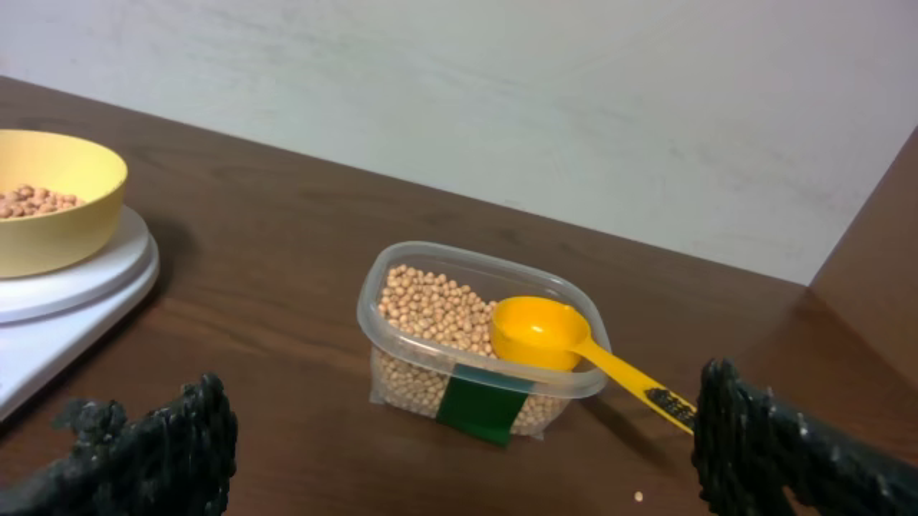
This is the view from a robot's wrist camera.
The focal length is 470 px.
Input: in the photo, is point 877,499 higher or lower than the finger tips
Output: lower
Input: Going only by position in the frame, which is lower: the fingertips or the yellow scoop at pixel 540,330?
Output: the fingertips
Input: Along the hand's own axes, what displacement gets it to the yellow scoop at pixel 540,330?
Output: 57mm to the right, 107mm down, 196mm forward
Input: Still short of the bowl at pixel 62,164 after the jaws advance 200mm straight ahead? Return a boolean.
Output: true
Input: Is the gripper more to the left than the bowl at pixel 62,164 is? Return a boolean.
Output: false
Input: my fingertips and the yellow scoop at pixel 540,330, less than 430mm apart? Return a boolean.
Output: true
